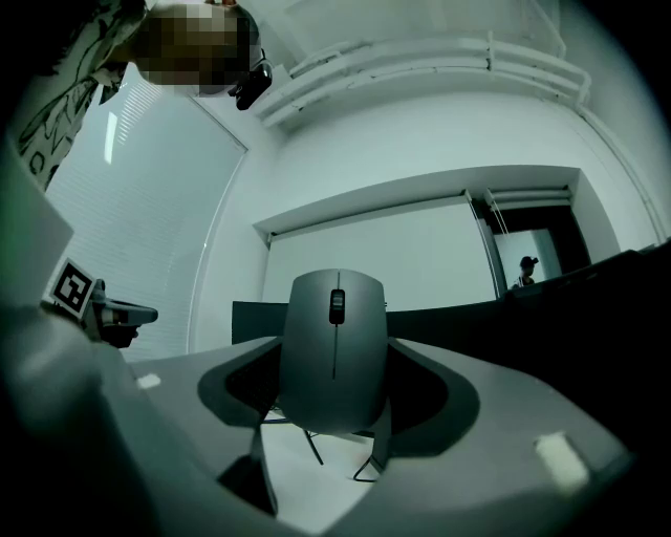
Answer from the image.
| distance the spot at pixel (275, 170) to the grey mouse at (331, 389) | 150 centimeters. |
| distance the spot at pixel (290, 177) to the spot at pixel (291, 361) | 119 centimeters. |
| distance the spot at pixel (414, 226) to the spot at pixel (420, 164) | 30 centimeters. |
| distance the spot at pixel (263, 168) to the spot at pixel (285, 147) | 39 centimeters. |
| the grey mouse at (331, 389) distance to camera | 8 centimeters. |
